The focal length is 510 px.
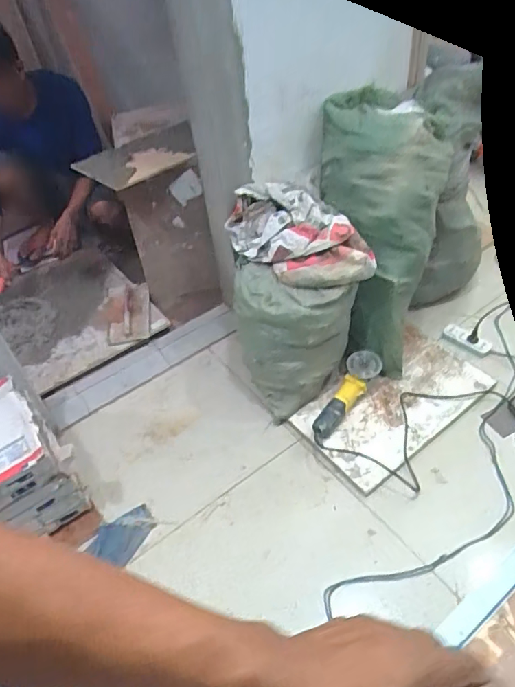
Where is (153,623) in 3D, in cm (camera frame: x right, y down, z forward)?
(-5.9, 15.9, 28.8)

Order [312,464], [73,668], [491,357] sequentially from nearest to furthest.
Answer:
1. [73,668]
2. [312,464]
3. [491,357]

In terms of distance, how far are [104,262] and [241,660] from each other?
1.917m

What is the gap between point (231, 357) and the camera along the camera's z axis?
5.386 feet

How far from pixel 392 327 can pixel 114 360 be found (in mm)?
907

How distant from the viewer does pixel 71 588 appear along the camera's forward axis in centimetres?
27.7

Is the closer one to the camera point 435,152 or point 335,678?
point 335,678

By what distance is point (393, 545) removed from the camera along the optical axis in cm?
125.9

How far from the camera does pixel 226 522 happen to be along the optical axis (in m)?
1.369

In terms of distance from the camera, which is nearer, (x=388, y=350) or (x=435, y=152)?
(x=435, y=152)

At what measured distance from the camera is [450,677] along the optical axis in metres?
0.314

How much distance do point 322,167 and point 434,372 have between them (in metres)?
0.688

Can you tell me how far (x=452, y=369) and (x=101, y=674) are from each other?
142.9 cm

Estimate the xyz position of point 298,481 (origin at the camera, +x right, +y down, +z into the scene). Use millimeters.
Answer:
(111, 373, 1371)

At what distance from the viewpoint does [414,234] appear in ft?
4.318

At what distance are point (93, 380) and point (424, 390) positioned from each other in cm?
104.0

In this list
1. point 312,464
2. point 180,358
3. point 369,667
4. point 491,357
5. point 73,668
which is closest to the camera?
point 73,668

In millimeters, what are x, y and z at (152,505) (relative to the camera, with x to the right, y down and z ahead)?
(-294, 456, 1419)

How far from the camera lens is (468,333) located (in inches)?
63.32

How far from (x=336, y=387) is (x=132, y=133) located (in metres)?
1.110

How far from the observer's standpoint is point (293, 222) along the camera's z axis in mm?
1301

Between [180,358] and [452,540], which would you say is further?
[180,358]

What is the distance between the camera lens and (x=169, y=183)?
1554 millimetres
